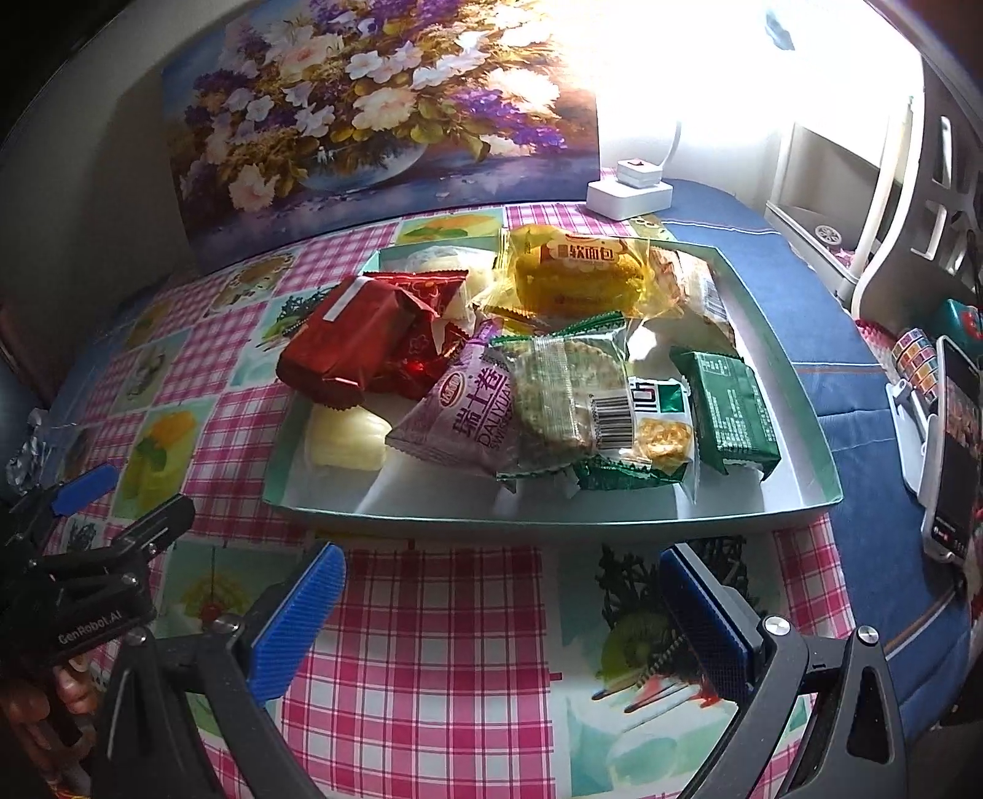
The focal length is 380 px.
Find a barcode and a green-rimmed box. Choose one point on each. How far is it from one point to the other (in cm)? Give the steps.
Barcode: pixel (612, 412), depth ≈ 14.7 cm
Green-rimmed box: pixel (415, 498), depth ≈ 18.8 cm
Difference in the image plane ≈ 9.8 cm
Depth difference = 18.8 - 14.7 = 4.1 cm
Distance = √(difference in the image plane² + depth difference²) = √(9.8² + 4.1²) = 10.6 cm
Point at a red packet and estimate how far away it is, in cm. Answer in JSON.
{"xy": [336, 353], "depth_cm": 15.1}
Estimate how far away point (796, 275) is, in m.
0.288
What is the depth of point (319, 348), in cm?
15.5
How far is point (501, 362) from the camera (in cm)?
18.0
